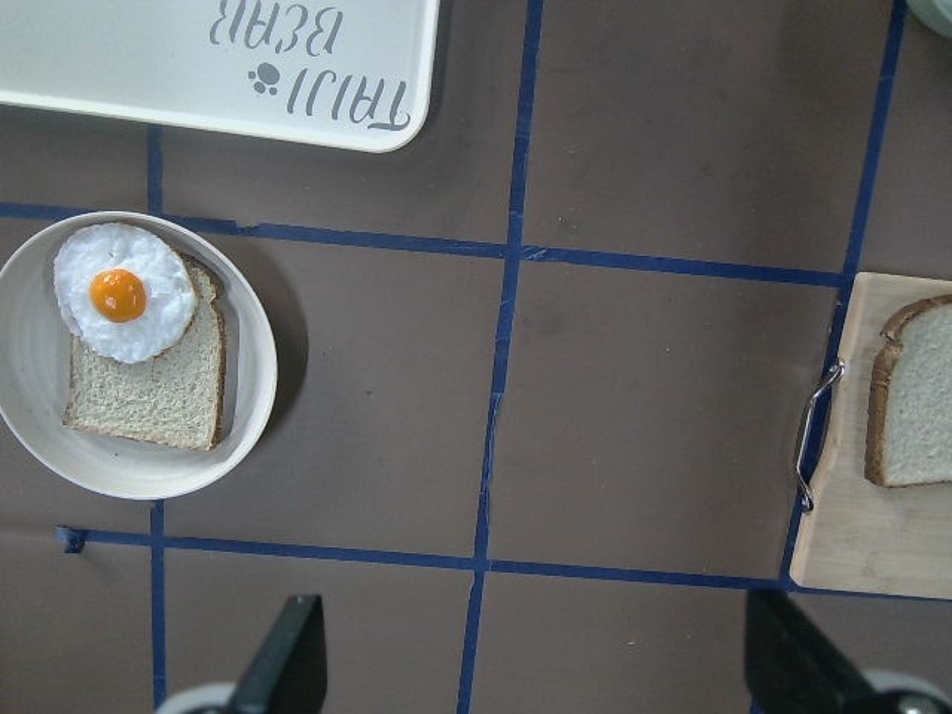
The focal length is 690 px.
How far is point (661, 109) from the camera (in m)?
0.459
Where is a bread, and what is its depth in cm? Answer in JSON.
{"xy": [911, 393], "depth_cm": 47.8}
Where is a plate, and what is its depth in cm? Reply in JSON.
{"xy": [104, 464], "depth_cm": 50.1}
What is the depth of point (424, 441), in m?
0.509
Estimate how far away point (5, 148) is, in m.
0.461
